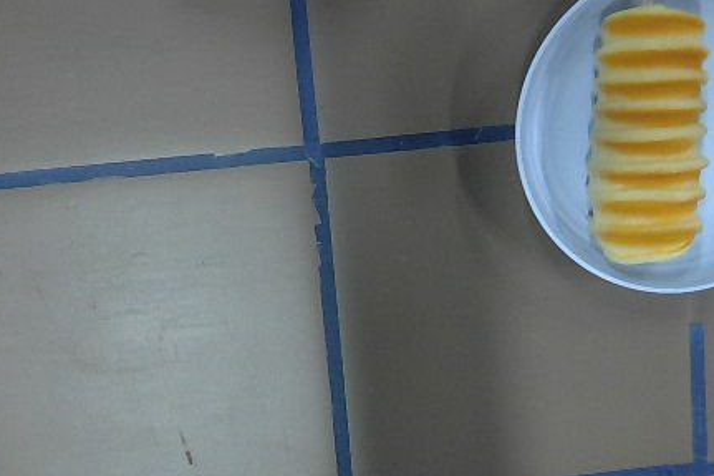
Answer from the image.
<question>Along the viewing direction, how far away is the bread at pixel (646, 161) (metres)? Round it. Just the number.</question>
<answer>0.45</answer>
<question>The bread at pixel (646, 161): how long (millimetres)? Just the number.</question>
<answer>151</answer>
